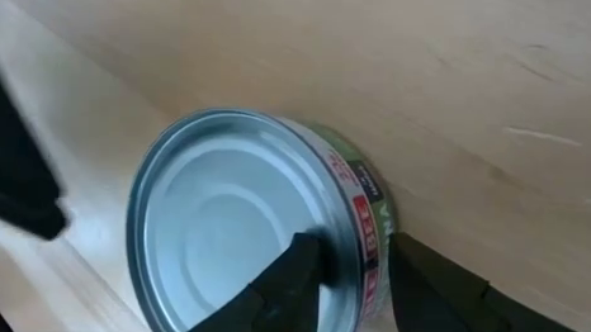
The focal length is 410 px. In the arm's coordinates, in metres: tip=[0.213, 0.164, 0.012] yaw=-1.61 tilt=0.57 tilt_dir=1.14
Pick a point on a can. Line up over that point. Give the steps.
Can: pixel (253, 176)
Spot straight below the gripper: (357, 251)
Offset right in the image: about -0.030 m
Offset up in the image: about 0.018 m
Image right, in the arm's axes = (cos(yaw), sin(yaw)) = (cos(-1.61), sin(-1.61)) = (-0.039, -0.999)
Image up, in the arm's axes = (-sin(yaw), cos(yaw)) = (0.999, -0.039)
Move = offset right * image right + offset up * image up = -0.030 * (-0.039, -0.999) + 0.018 * (0.999, -0.039) = (0.019, 0.029) m
Goal = tip + move = (0.213, 0.164) + (0.019, 0.029) = (0.232, 0.193) m
Length of the move = sqrt(0.019^2 + 0.029^2) = 0.035 m
Lined up before moving (within 0.02 m)? 0.035 >= 0.02, so no
